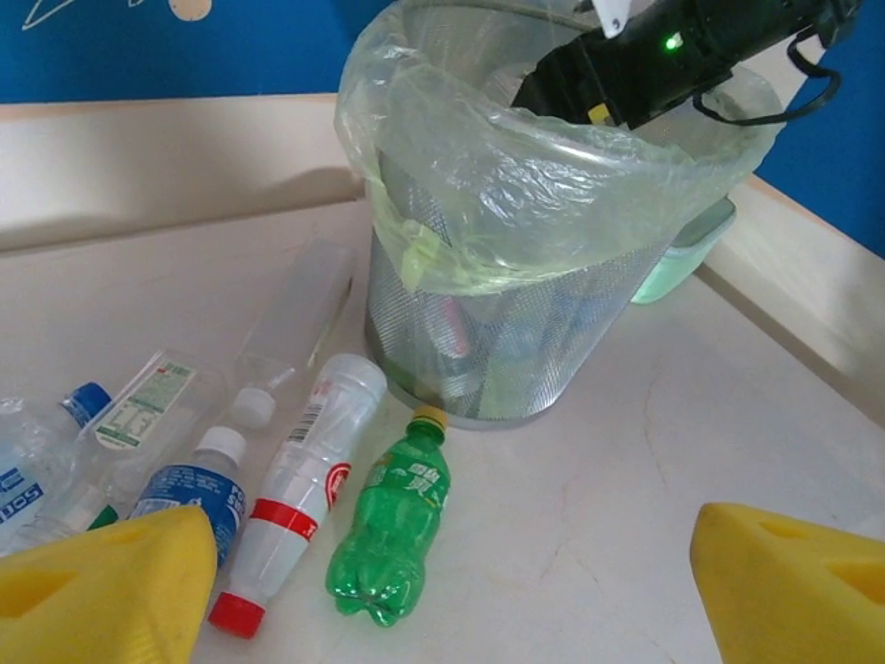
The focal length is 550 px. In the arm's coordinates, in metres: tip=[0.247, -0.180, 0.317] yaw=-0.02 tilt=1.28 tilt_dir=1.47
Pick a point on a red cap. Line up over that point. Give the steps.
Red cap: at (235, 614)
Going straight down, the gripper lands: below the picture
Gap right in the picture ≈ -0.067 m
Gap up in the picture ≈ 0.077 m
Picture right, in the arm's axes = (cos(yaw), sin(yaw)) = (cos(-0.02), sin(-0.02)) = (1.000, -0.020)
Picture up, in the arm's axes = (-sin(yaw), cos(yaw)) = (0.020, 1.000)
Move = gap right × picture right + gap up × picture up = -0.067 × (1.000, -0.020) + 0.077 × (0.020, 1.000) = (-0.065, 0.078) m
Goal = tip + move = (0.247, -0.180) + (-0.065, 0.078) = (0.182, -0.102) m
Distance to move = √((-0.065)² + 0.078²) = 0.102 m
Lined up before moving (within 0.02 m)? 0.102 ≥ 0.02, so no
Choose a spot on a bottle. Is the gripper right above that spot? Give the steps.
Bottle: at (376, 567)
Going straight down, the gripper lands: below the picture
Gap right in the picture ≈ 0.012 m
Gap up in the picture ≈ 0.102 m
Picture right, in the arm's axes = (cos(yaw), sin(yaw)) = (cos(-0.02), sin(-0.02)) = (1.000, -0.020)
Picture up, in the arm's axes = (-sin(yaw), cos(yaw)) = (0.020, 1.000)
Move = gap right × picture right + gap up × picture up = 0.012 × (1.000, -0.020) + 0.102 × (0.020, 1.000) = (0.014, 0.102) m
Goal = tip + move = (0.247, -0.180) + (0.014, 0.102) = (0.261, -0.078) m
Distance to move = √(0.014² + 0.102²) = 0.103 m
Lined up (within 0.02 m)? 0.103 ≥ 0.02, so no
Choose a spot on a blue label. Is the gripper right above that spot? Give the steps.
Blue label: at (176, 484)
Going straight down, the gripper lands: below the picture
Gap right in the picture ≈ -0.116 m
Gap up in the picture ≈ 0.135 m
Picture right, in the arm's axes = (cos(yaw), sin(yaw)) = (cos(-0.02), sin(-0.02)) = (1.000, -0.020)
Picture up, in the arm's axes = (-sin(yaw), cos(yaw)) = (0.020, 1.000)
Move = gap right × picture right + gap up × picture up = -0.116 × (1.000, -0.020) + 0.135 × (0.020, 1.000) = (-0.113, 0.137) m
Goal = tip + move = (0.247, -0.180) + (-0.113, 0.137) = (0.134, -0.043) m
Distance to move = √((-0.113)² + 0.137²) = 0.178 m
Lined up (within 0.02 m)? 0.178 ≥ 0.02, so no
